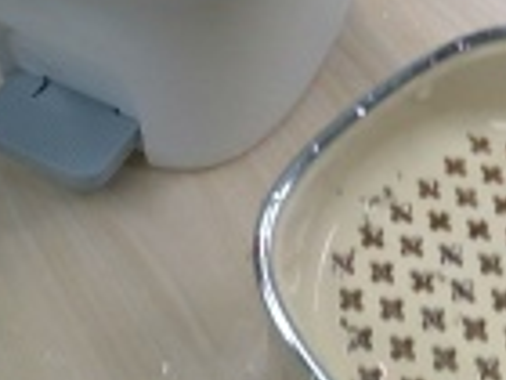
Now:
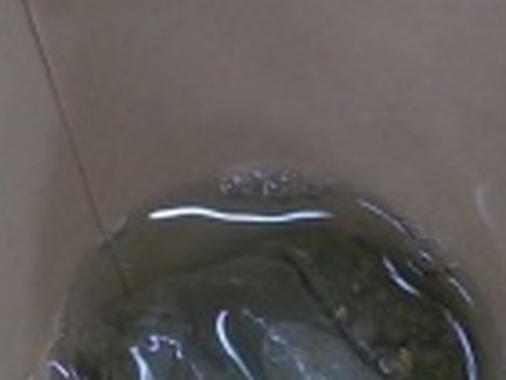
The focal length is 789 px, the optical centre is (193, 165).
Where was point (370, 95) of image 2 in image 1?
out of view
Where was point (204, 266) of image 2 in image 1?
out of view
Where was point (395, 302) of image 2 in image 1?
out of view
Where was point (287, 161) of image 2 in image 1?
out of view
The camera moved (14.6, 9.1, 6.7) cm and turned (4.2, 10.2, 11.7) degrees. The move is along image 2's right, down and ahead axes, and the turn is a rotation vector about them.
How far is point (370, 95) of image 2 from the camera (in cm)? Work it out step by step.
In image 1: out of view, so can't triangulate
Depth by eye ≈ 11.9 cm
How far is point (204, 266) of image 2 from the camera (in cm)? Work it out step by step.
In image 1: out of view, so can't triangulate
Depth by eye ≈ 15.6 cm
